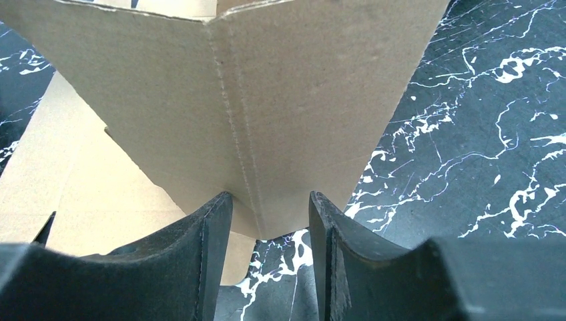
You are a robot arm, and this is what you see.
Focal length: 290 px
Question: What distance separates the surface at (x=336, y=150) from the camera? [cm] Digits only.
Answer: 13.3

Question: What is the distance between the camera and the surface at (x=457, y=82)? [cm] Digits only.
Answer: 29.0

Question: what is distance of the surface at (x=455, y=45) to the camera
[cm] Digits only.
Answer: 31.5

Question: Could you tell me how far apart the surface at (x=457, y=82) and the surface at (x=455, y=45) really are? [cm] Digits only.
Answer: 5.5

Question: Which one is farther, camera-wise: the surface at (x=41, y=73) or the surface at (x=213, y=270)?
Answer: surface at (x=41, y=73)

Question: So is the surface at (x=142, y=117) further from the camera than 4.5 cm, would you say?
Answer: yes

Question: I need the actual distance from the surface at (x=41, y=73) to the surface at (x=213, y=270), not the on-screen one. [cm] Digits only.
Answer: 35.8

